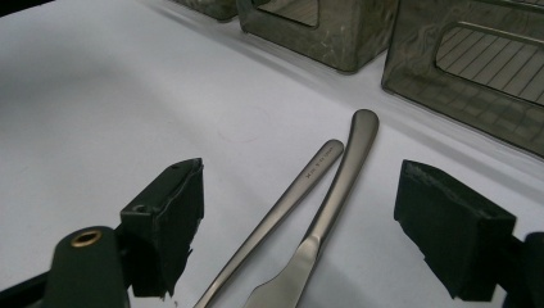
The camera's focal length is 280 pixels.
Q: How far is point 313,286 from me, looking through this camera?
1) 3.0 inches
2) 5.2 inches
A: 2
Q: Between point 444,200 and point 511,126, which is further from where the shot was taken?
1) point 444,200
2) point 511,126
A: 2
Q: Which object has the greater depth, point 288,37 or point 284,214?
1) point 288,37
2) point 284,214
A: 1
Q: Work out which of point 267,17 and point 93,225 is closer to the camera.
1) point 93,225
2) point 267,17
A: 1
